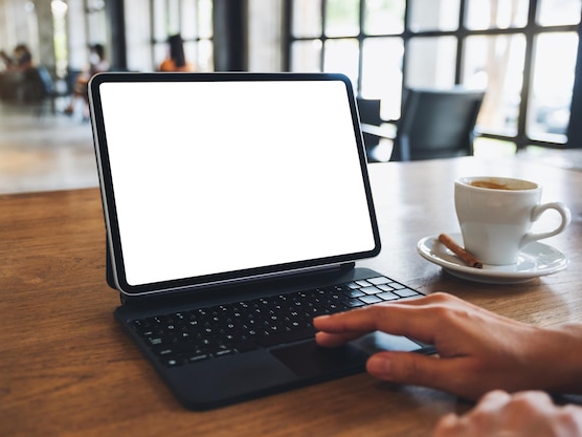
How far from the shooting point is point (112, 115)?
562 mm

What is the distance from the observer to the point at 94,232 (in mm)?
861

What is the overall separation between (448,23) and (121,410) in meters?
3.67

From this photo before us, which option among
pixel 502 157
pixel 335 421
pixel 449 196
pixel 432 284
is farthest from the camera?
pixel 502 157

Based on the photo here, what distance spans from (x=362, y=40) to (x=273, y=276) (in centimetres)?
404

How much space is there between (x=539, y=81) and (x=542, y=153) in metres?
1.67

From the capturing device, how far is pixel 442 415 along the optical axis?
403 millimetres

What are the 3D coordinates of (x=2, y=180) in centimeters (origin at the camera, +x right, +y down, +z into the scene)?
(-184, -24, 394)

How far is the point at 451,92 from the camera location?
2369 millimetres

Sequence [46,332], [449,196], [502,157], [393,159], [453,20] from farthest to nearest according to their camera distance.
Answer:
[453,20] → [393,159] → [502,157] → [449,196] → [46,332]

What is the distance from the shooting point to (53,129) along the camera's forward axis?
23.1 feet

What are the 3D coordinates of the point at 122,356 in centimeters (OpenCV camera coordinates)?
(-13, 11, 47)

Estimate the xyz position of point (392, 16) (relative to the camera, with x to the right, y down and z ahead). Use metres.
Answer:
(0.68, -1.35, 4.14)

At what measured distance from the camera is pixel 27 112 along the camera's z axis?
9133mm

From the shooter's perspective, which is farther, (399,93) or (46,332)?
(399,93)

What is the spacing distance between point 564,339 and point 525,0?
3.10 metres

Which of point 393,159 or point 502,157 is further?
point 393,159

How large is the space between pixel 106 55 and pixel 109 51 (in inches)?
12.9

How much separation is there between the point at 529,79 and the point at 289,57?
8.30ft

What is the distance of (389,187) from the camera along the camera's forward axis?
3.88 feet

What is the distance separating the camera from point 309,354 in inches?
18.5

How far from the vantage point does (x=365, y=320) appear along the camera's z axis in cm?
45
